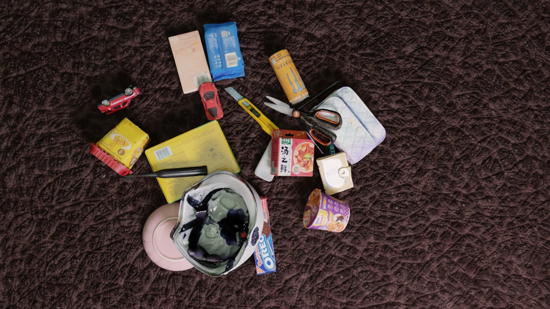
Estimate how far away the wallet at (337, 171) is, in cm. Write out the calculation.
Edge pixels: (330, 154), (341, 191)
Physical span parallel to the image plane ≈ 10.7 cm
Span in the image = √((341 - 330)² + (191 - 154)²) = 39 px
Focal length ≈ 390 px
Distance from the camera = focal length × physical span / span in the image = 390 × 10.7 / 39 = 107.0 cm
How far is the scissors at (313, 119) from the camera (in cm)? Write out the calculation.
Edge pixels: (264, 103), (342, 121)
Physical span parallel to the image plane ≈ 21.9 cm
Span in the image = √((342 - 264)² + (121 - 103)²) = 80 px
Distance from the camera = focal length × physical span / span in the image = 390 × 21.9 / 80 = 106.8 cm
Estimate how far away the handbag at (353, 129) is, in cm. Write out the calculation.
Edge pixels: (327, 96), (371, 151)
Physical span parallel to the image plane ≈ 19.5 cm
Span in the image = √((371 - 327)² + (151 - 96)²) = 70 px
Distance from the camera = focal length × physical span / span in the image = 390 × 19.5 / 70 = 108.6 cm
